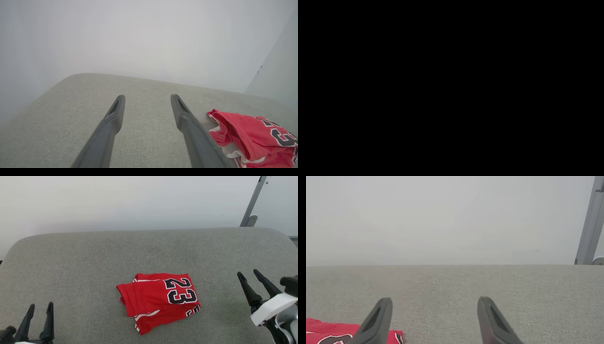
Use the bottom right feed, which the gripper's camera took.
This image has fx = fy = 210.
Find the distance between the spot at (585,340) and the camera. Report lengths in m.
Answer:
0.289 m
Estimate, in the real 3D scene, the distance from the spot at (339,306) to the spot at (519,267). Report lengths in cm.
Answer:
37.0 cm
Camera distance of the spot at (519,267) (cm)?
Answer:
44.8 cm
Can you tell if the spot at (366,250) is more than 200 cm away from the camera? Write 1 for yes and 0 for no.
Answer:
0
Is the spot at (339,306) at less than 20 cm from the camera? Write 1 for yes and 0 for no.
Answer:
0
